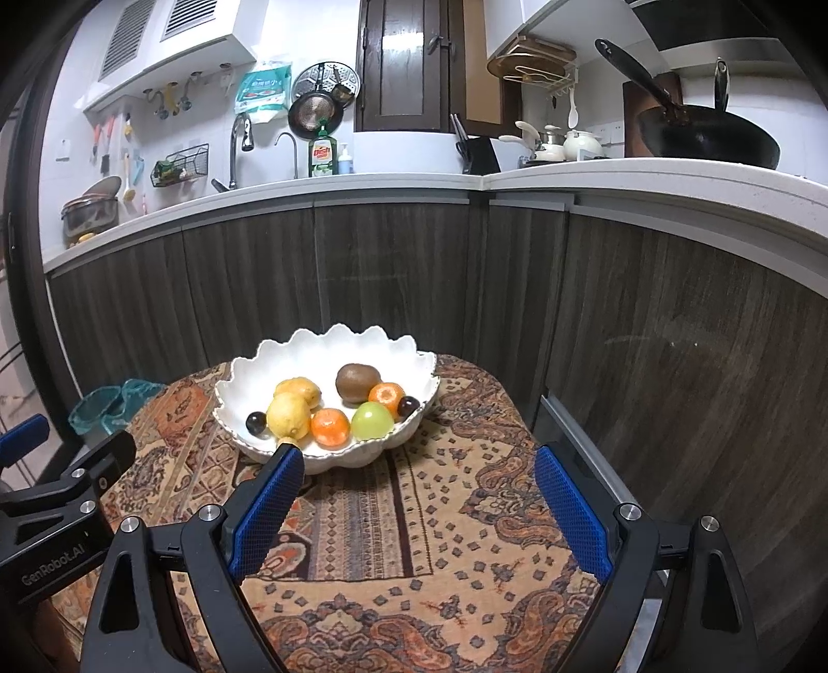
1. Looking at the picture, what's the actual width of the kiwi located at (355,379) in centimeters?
around 4.9 centimeters
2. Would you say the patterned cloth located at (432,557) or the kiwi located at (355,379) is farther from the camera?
the kiwi
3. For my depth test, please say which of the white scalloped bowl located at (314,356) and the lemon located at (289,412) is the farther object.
the white scalloped bowl
